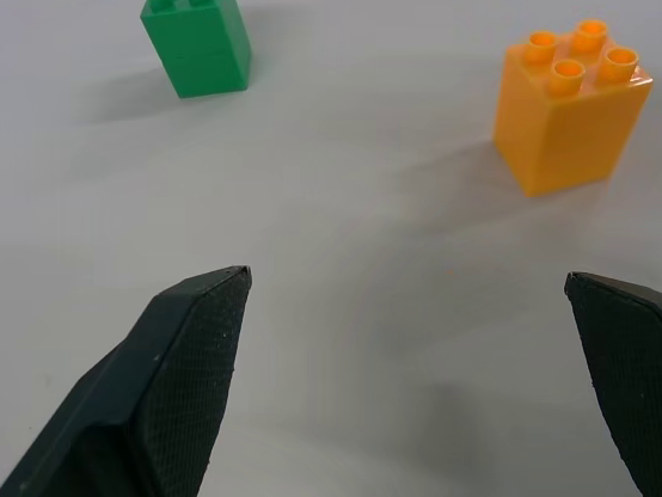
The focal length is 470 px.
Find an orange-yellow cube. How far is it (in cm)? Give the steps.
Location: (571, 105)
Endpoints: (494, 125), (651, 85)
Apparent size = √((651 - 494)² + (125 - 85)²) = 162 px
True size ≈ 5.3 cm
Depth = focal length · true size / apparent size = 470 · 5.3 / 162 = 15.4 cm
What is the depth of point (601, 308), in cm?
8.9
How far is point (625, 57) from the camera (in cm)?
14.3
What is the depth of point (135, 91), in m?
0.235
